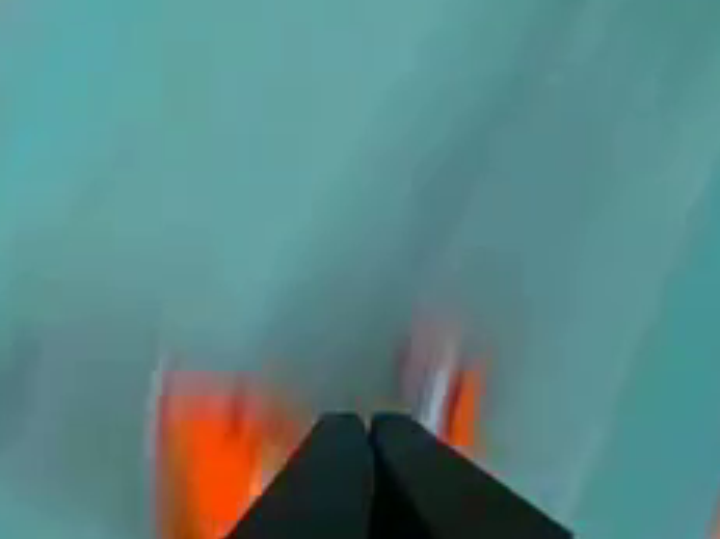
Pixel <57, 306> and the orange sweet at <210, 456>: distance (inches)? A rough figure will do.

approximately 2 inches

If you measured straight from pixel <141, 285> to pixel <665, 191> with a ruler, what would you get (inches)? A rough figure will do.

approximately 6 inches

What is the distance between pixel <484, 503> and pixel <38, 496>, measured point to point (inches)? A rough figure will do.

approximately 8 inches

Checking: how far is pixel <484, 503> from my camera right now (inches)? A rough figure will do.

approximately 3 inches

